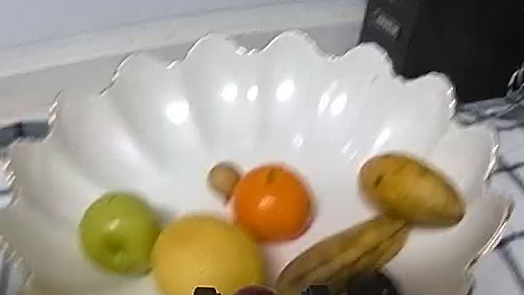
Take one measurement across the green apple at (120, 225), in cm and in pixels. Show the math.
True span ~ 4.5 cm
Opposite edges: (106, 272), (130, 193)
Span in pixels = sqrt((130 - 106)**2 + (272 - 193)**2) = 83 px
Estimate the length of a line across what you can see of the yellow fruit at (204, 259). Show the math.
True span ~ 5.5 cm
Opposite edges: (152, 275), (258, 243)
Span in pixels = sqrt((258 - 152)**2 + (275 - 243)**2) = 111 px
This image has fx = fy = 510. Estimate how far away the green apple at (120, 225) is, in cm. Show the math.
Depth = focal length * true span / span in pixels = 510 * 4.5 / 83 = 27.7 cm
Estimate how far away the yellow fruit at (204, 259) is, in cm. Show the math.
Depth = focal length * true span / span in pixels = 510 * 5.5 / 111 = 25.3 cm
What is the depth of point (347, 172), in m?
0.345
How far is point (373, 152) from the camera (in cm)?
34.5
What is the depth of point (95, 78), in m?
0.452
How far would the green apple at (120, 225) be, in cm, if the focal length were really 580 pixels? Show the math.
Depth = focal length * true span / span in pixels = 580 * 4.5 / 83 = 31.4 cm
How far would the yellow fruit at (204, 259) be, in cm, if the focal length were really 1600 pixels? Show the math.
Depth = focal length * true span / span in pixels = 1600 * 5.5 / 111 = 79.3 cm
